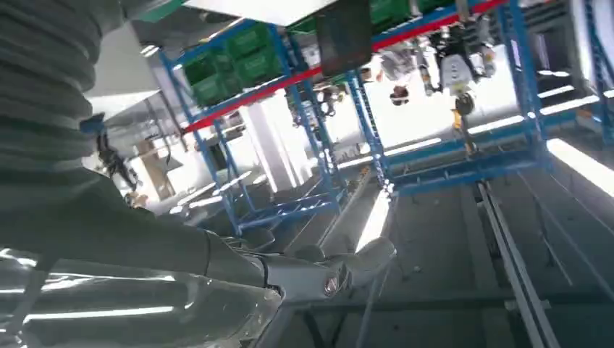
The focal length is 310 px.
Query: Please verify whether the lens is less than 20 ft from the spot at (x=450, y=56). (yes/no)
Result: Yes
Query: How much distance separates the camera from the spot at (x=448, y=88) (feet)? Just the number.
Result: 10.1
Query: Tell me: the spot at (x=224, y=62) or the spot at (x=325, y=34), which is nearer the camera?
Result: spot at (x=325, y=34)
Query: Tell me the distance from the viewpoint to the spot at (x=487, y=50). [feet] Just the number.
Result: 9.6
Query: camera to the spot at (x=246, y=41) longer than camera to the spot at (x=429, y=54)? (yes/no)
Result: No
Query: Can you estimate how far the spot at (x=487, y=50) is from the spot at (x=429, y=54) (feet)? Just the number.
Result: 1.8
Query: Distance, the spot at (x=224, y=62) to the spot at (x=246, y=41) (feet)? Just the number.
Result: 0.9
